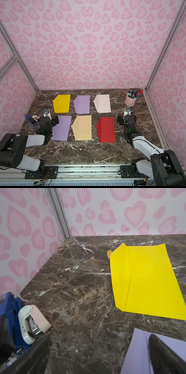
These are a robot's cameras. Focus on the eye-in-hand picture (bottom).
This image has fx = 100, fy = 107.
What depth does the camera see the blue stapler at column 6, row 304 at? Roughly is fine. approx. 8 inches
How far sideways must you move the gripper to be aligned with the yellow envelope at column 146, row 281? Roughly is fine. 4 inches to the right
Which way should the end effector shift to line up with the blue stapler at column 6, row 304, left or right? left
